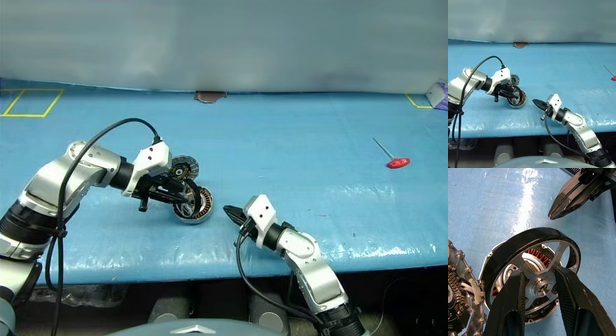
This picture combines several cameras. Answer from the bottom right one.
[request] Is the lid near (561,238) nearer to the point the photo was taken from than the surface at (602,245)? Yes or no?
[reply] Yes
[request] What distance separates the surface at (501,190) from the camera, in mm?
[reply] Roughly 228 millimeters
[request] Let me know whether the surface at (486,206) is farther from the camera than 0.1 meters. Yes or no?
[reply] Yes
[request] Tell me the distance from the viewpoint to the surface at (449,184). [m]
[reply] Roughly 0.218 meters
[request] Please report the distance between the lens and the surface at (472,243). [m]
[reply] Roughly 0.187 meters
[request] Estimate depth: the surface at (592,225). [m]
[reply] Roughly 0.235 meters
